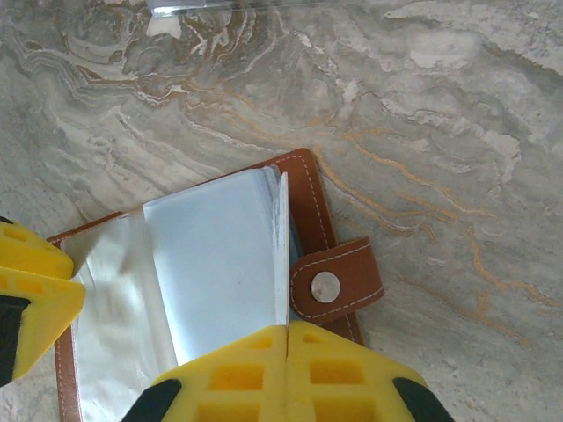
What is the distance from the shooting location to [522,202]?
12.1cm

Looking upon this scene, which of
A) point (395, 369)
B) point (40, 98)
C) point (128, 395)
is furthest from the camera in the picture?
point (40, 98)

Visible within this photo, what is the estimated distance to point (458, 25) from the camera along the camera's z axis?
0.130 meters

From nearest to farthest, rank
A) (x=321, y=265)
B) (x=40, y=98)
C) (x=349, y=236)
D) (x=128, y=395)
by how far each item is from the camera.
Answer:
(x=321, y=265) < (x=349, y=236) < (x=128, y=395) < (x=40, y=98)

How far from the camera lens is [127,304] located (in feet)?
0.534

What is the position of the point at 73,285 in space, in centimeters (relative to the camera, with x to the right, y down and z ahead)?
(-9.6, 3.4, 15.7)

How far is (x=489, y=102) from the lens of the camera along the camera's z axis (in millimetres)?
126

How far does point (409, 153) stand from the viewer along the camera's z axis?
0.134 m

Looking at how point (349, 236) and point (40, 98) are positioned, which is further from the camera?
point (40, 98)

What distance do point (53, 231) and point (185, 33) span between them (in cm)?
13.1

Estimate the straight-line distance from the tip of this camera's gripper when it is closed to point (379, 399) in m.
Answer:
0.039

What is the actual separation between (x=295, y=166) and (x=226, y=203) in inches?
1.30

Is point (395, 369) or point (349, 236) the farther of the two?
point (349, 236)

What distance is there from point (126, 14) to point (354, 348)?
0.656 feet

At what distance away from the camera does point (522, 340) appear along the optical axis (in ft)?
0.391

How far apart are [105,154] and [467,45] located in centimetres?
17.7

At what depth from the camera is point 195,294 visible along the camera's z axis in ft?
0.482

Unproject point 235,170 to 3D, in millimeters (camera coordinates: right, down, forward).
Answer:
(-22, -19, 158)

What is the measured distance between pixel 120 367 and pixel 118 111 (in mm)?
129

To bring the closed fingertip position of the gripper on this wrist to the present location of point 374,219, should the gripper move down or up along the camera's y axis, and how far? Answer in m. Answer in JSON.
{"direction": "up", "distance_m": 0.032}

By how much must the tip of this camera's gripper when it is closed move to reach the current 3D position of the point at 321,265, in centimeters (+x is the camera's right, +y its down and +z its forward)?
(1.2, -1.8, 2.1)

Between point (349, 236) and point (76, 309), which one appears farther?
point (76, 309)

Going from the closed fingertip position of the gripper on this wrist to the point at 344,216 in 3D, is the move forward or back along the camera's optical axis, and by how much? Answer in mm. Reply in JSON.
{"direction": "forward", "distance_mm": 48}

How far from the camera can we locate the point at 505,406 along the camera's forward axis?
120 mm

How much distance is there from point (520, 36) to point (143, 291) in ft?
0.607

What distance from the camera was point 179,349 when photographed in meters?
0.149

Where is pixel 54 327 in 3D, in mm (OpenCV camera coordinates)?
(-99, 51, 148)
